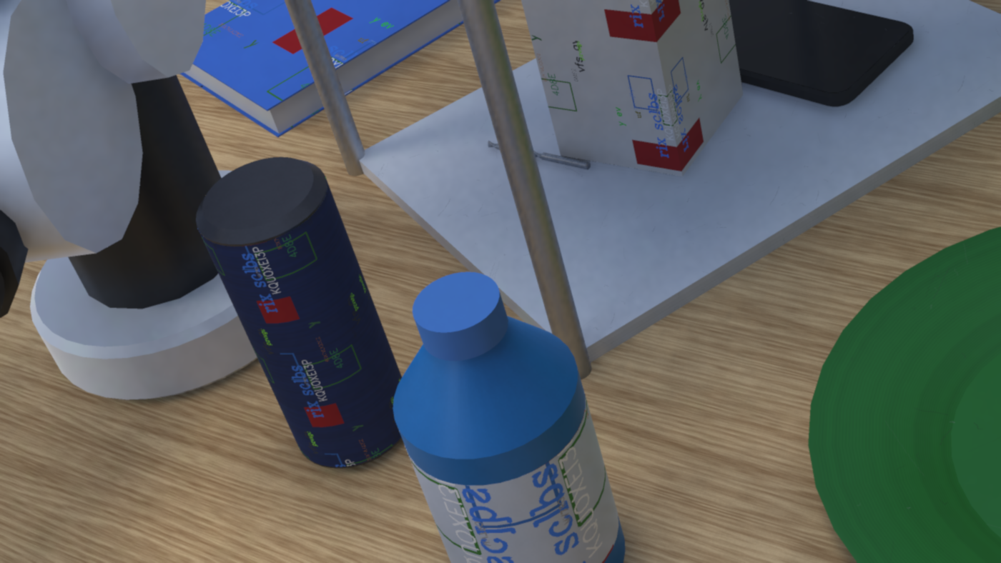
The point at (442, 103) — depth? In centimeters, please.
84.9 centimetres
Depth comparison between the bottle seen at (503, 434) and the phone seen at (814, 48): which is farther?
the phone
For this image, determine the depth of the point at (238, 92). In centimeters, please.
87.4 centimetres
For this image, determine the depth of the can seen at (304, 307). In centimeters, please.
58.3 centimetres
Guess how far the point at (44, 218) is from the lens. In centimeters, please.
55.3 centimetres
